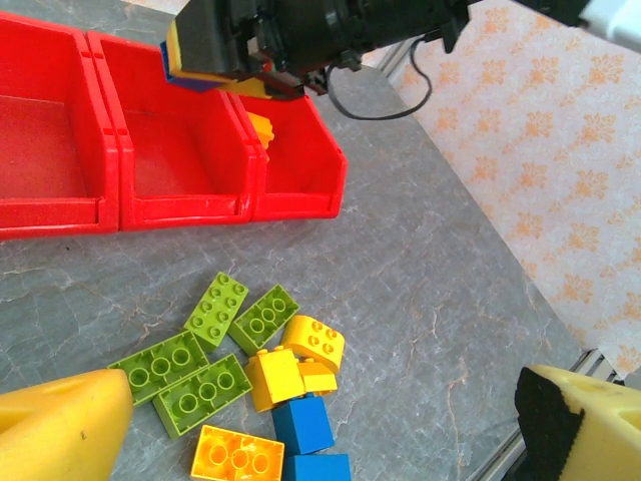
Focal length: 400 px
<question>What's the camera depth reading for the three-bin red tray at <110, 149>?</question>
<answer>about 288mm</answer>
<question>What's the camera depth reading for the green lego at <212, 388>?</question>
<answer>about 290mm</answer>
<question>What's the camera depth reading for the blue brick at <301, 421>?</question>
<answer>about 302mm</answer>
<question>Check: the green lego at <212, 388> lies to the left of the end effector? Answer yes or no.</question>
<answer>yes</answer>
<question>Please report the left/right offset of the three-bin red tray from the gripper.</question>
<answer>left by 155mm</answer>
<question>Sideways and up-down adjustment to point the claw at the blue brick at <301, 421>?</question>
<answer>left by 14mm, then down by 184mm</answer>
